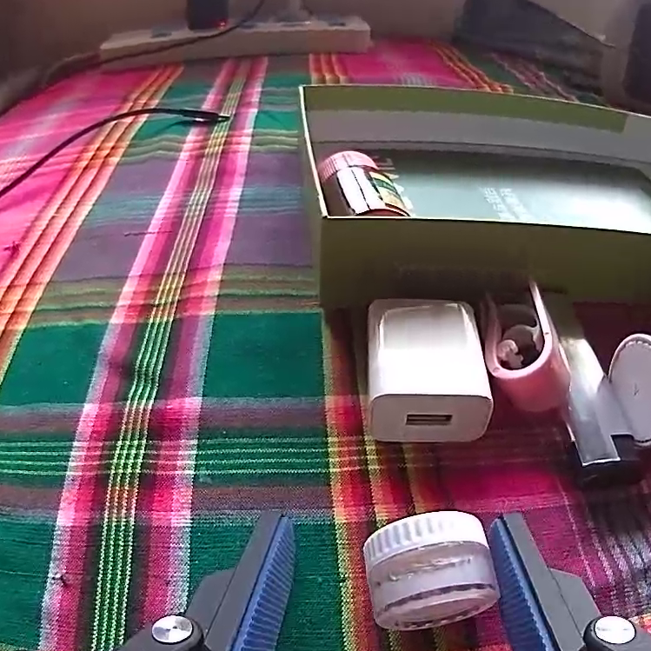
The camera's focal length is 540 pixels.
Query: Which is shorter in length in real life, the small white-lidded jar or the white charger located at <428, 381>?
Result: small white-lidded jar
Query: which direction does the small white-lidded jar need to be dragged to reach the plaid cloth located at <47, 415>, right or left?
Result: left
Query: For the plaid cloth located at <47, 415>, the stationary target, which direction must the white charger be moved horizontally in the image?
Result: left
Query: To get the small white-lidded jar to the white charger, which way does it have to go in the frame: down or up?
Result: up
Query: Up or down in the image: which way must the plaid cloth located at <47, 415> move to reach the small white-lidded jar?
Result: down
